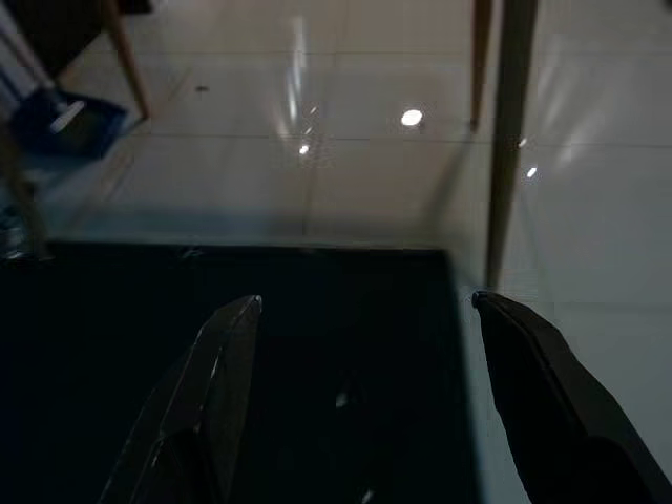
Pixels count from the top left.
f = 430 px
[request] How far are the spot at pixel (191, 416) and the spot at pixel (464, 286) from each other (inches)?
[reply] I get 35.3 inches.
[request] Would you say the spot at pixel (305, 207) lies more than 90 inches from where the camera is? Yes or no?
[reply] No
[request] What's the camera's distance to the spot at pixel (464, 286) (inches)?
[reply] 35.9 inches or so.
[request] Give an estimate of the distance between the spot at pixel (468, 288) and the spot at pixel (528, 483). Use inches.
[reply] Straight line: 34.1 inches.
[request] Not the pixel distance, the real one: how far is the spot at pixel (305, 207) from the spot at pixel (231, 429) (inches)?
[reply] I'd say 40.1 inches.
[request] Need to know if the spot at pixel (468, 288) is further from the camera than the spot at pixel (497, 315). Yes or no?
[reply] Yes
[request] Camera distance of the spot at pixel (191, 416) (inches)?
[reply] Maybe 2.7 inches.
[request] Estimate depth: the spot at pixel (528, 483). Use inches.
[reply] Looks like 3.2 inches.
